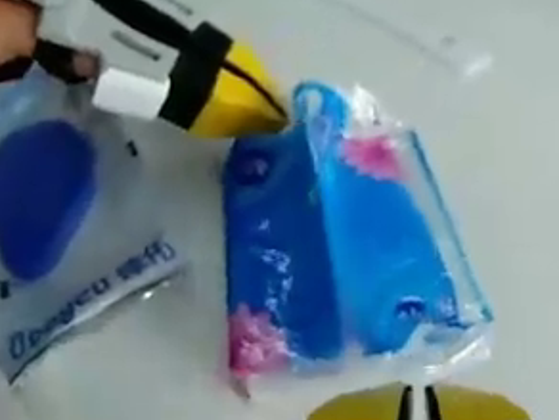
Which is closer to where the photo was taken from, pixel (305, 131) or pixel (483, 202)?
pixel (305, 131)
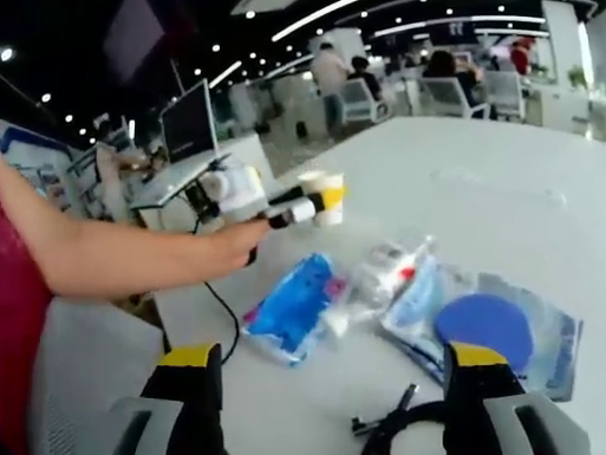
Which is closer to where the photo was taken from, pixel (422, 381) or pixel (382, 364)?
pixel (422, 381)
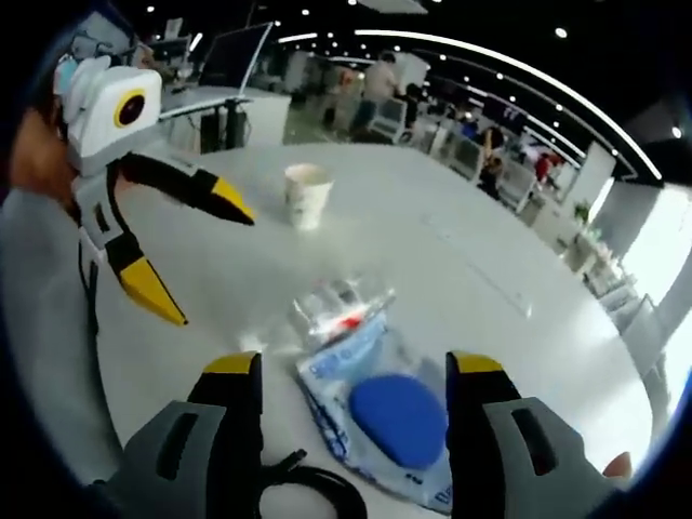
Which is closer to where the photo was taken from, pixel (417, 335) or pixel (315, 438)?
pixel (315, 438)
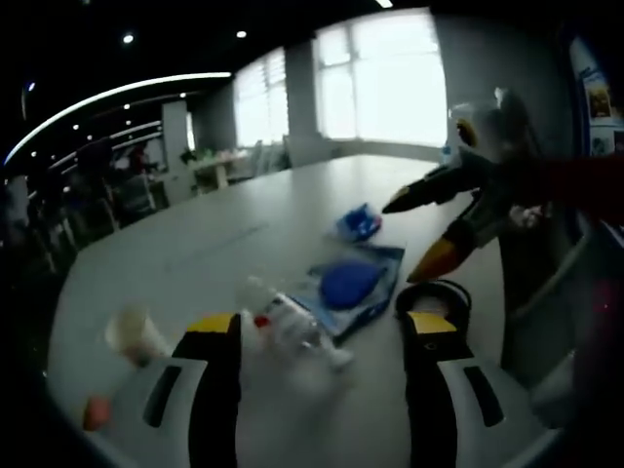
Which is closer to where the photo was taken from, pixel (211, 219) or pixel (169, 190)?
pixel (211, 219)
